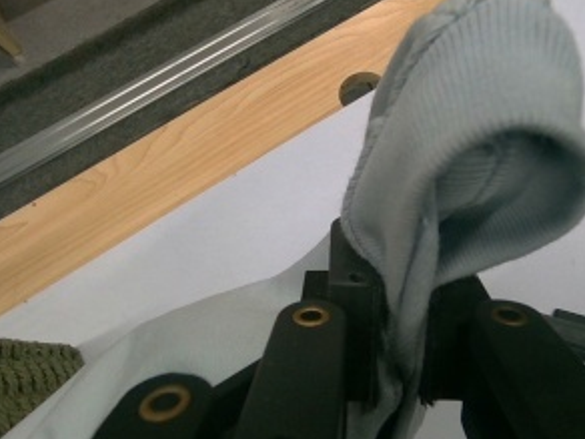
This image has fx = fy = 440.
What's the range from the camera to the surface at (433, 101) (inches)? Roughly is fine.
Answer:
about 3 inches
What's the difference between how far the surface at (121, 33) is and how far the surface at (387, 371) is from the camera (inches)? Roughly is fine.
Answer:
about 48 inches
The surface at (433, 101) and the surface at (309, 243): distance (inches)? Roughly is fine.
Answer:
about 11 inches
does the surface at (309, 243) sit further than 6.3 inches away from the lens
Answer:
yep
